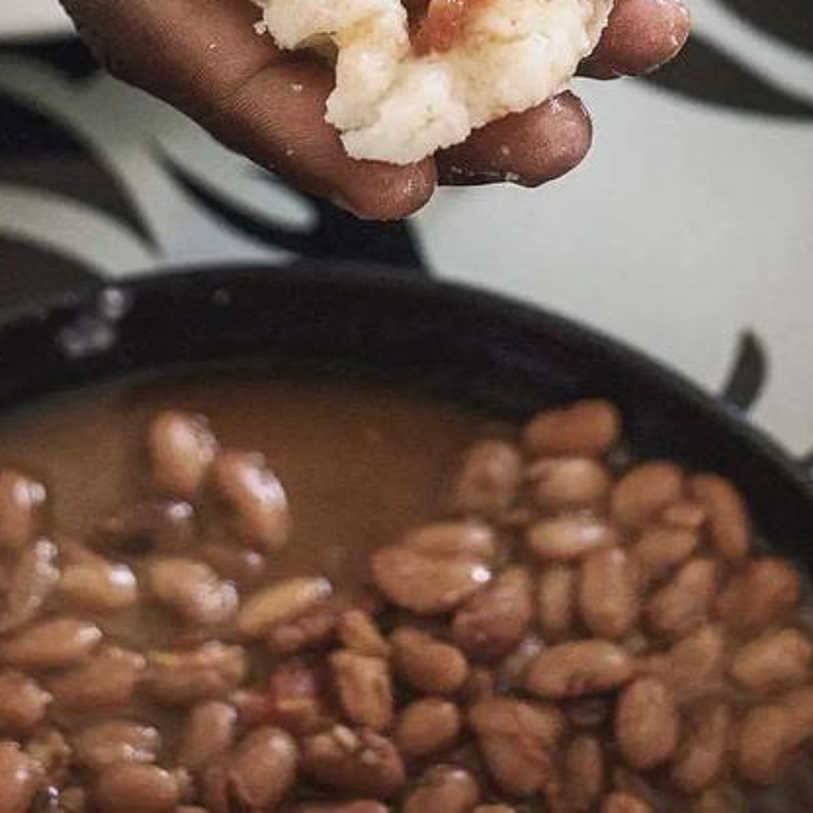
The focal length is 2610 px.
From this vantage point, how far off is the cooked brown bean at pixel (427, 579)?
46.7 cm
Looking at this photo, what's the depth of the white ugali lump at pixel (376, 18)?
38.2 cm
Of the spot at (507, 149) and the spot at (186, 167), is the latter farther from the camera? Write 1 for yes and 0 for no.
1
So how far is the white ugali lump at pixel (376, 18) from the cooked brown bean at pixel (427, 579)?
13.1 cm
